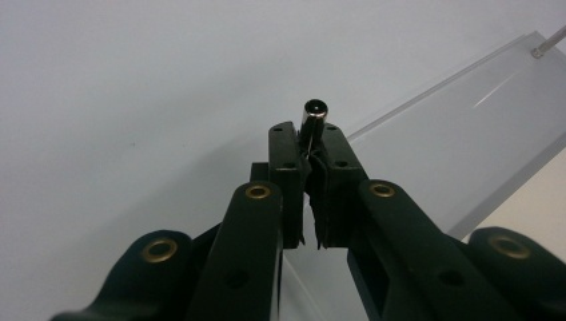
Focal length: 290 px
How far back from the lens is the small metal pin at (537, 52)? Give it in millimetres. 226
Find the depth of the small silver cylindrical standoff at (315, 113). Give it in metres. 0.091
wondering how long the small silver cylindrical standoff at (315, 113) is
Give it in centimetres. 1.7
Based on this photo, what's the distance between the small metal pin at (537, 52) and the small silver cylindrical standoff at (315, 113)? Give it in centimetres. 24.3
